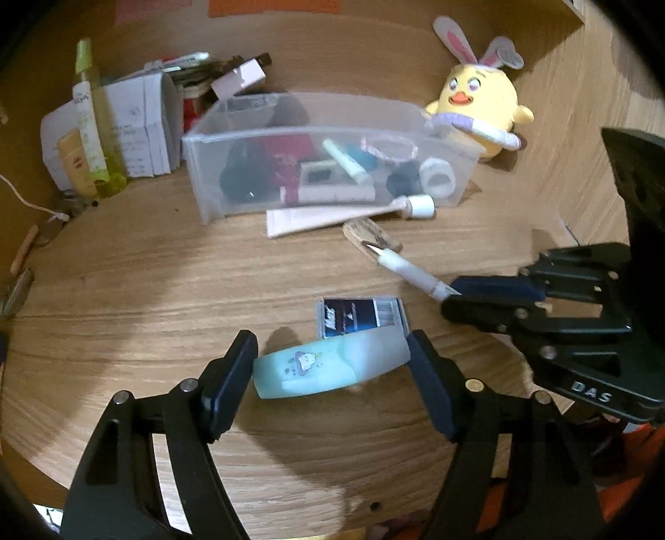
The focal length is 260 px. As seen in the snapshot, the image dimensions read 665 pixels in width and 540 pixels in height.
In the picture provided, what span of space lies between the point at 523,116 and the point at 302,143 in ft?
1.124

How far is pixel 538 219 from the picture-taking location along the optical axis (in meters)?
0.269

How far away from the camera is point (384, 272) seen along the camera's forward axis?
0.577 feet

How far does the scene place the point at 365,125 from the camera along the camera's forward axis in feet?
1.003

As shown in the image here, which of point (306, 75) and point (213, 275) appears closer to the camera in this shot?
point (213, 275)

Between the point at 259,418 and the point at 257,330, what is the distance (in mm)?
51

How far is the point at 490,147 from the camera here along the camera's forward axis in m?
0.311

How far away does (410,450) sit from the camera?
3.87 inches

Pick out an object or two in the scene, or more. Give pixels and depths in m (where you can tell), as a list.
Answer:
- white cream tube (345, 214): 0.199 m
- yellow chick plush (482, 104): 0.279 m
- green bottle (94, 121)
- blue Max staple box (360, 318): 0.141 m
- clear plastic bin (316, 137)
- pale green tube (328, 368): 0.104 m

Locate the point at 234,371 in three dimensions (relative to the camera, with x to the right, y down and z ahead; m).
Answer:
(-0.037, 0.039, 0.086)

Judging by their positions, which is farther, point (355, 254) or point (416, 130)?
point (416, 130)

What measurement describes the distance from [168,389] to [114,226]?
0.190 meters

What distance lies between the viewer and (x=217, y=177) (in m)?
0.169

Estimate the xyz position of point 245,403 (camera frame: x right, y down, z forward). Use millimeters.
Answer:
(-44, 68, 110)

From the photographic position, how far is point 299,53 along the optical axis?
300mm

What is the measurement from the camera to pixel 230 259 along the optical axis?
0.565ft

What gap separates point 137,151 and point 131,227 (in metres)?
0.117

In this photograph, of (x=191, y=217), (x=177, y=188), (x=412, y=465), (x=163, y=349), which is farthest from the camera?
(x=177, y=188)
